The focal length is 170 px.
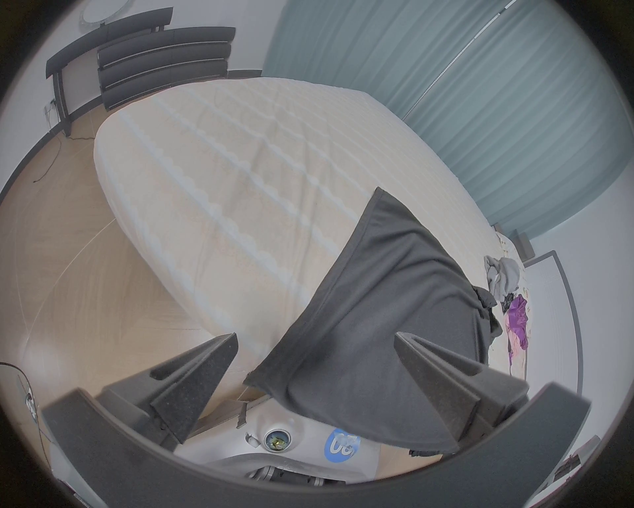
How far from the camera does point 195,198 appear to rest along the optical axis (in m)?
0.171

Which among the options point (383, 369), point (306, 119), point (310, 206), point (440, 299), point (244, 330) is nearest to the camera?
point (244, 330)

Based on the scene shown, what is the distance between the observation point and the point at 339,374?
163mm

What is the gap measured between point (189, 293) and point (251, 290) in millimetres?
67

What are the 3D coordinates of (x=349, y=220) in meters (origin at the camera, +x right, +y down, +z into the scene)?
(0.051, -0.051, 0.260)

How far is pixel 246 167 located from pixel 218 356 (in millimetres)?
233

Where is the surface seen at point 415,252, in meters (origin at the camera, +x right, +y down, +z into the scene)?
(0.186, -0.003, 0.292)

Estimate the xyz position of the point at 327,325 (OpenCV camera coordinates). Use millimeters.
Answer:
(11, 77, 176)

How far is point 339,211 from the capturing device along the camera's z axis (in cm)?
25.9

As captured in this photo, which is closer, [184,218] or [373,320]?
[184,218]

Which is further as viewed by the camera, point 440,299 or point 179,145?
point 440,299

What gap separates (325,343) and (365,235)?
16.5 cm

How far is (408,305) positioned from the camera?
0.772ft

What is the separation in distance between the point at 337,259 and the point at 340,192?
12.5 cm

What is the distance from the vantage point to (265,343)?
0.154 metres

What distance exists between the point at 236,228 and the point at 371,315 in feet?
0.634

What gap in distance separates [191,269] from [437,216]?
0.566m

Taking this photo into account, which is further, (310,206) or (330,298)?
(310,206)

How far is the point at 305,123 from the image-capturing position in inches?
13.12

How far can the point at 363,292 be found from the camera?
211 mm

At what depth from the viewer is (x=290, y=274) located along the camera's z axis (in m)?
0.188

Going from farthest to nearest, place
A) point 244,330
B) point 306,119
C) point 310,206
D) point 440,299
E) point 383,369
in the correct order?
1. point 306,119
2. point 440,299
3. point 310,206
4. point 383,369
5. point 244,330

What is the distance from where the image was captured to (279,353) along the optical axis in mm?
153
